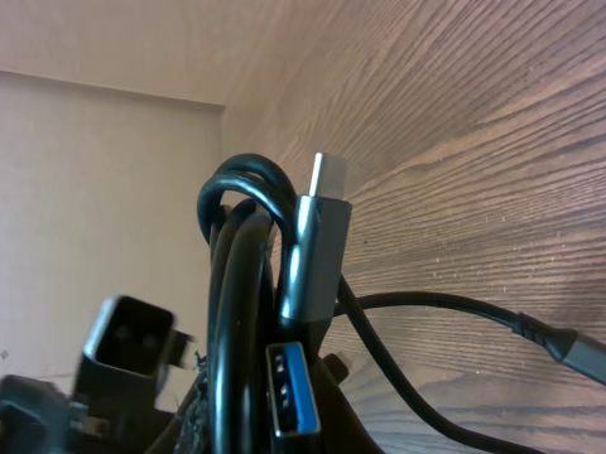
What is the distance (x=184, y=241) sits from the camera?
3.121 feet

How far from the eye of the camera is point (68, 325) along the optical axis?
83.2 cm

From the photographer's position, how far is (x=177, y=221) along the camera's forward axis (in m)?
0.95

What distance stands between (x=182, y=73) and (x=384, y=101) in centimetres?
59.9

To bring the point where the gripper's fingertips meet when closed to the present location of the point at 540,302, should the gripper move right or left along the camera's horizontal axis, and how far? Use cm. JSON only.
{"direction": "right", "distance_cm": 13.8}

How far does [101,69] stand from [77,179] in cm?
25.0

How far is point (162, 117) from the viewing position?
991 millimetres

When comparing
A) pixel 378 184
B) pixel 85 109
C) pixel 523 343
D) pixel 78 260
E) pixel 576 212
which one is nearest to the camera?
pixel 576 212

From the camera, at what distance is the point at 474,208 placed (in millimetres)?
279

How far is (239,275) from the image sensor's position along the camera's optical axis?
0.08m

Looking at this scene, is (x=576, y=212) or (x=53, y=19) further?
(x=53, y=19)

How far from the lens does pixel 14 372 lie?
785 millimetres

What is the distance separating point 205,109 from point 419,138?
81.7 centimetres

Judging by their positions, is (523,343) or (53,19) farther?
(53,19)

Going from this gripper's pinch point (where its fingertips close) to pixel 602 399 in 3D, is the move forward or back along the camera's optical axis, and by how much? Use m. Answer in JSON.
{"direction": "forward", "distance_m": 0.110}

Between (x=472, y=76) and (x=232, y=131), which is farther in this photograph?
(x=232, y=131)

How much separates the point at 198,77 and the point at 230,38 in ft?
0.49

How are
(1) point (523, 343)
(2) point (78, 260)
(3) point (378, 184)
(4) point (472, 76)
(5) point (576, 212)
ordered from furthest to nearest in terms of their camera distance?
(2) point (78, 260) > (3) point (378, 184) > (4) point (472, 76) > (1) point (523, 343) > (5) point (576, 212)

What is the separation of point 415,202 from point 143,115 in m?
0.84

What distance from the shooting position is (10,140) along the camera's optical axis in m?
0.86

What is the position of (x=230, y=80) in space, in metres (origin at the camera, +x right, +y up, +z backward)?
(-0.155, 0.313, -0.860)

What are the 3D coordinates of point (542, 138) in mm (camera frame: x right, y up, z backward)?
(133, 50, -235)

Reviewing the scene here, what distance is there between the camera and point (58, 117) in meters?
0.90

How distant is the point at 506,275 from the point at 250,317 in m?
0.22

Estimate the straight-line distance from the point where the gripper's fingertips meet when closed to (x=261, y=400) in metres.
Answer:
0.03

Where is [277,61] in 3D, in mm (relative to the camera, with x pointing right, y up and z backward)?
(-41, 261, -640)

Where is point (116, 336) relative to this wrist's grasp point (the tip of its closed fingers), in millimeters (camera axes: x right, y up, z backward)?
(-107, -32, -146)
